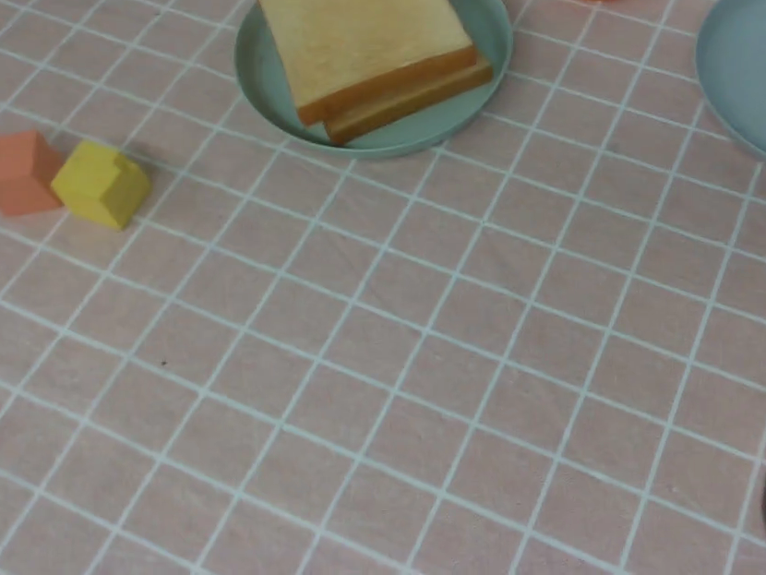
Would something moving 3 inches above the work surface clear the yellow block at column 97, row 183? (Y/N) Y
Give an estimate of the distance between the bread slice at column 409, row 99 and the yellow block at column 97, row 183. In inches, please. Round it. about 8 inches
